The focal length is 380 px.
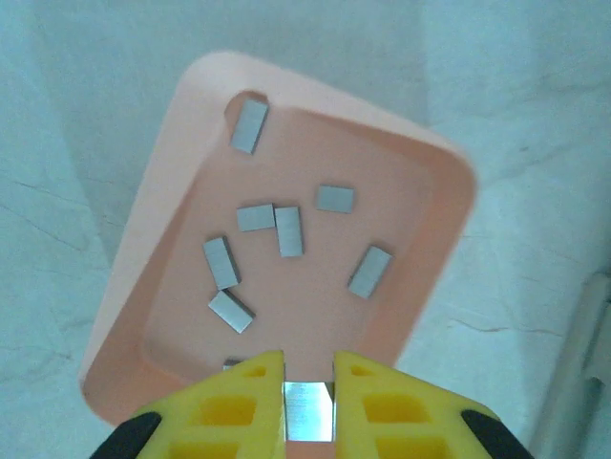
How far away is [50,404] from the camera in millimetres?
231

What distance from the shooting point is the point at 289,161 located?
194 mm

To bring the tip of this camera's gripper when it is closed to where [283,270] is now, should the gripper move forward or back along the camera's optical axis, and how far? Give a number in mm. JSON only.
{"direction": "forward", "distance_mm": 110}

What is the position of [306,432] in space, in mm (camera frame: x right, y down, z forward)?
(1, 47, 87)

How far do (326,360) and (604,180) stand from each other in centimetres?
16.6

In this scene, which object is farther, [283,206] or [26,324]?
[26,324]

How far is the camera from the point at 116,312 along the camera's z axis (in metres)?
0.21

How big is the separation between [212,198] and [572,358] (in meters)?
0.20

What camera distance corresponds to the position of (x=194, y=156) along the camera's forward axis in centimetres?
19.9

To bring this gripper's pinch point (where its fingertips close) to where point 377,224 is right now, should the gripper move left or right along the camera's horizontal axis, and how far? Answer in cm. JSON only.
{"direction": "right", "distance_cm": 3.8}

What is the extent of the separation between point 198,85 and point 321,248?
9.8cm

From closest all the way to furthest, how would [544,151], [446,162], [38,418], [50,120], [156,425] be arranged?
[156,425]
[446,162]
[544,151]
[50,120]
[38,418]

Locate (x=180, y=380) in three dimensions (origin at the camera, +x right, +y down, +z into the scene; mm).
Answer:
(-70, 87, 217)

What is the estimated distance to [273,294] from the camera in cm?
20.5

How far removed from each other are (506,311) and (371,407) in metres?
0.16

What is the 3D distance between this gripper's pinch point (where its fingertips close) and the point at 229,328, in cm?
12.6

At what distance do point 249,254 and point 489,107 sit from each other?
14.2 cm

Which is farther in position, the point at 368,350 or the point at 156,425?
the point at 368,350

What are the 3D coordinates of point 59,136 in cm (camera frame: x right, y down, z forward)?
(-13.5, -5.3, 20.7)

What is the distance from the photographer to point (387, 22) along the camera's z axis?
0.596ft

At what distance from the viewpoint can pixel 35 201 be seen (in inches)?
8.42

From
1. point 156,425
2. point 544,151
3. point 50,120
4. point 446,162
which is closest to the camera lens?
point 156,425

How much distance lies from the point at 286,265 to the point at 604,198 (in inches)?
6.34

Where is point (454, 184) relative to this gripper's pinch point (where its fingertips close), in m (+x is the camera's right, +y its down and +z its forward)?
(0.065, -0.055, 0.069)

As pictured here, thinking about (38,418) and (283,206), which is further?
(38,418)

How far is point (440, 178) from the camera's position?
178 millimetres

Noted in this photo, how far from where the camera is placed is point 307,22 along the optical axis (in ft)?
0.61
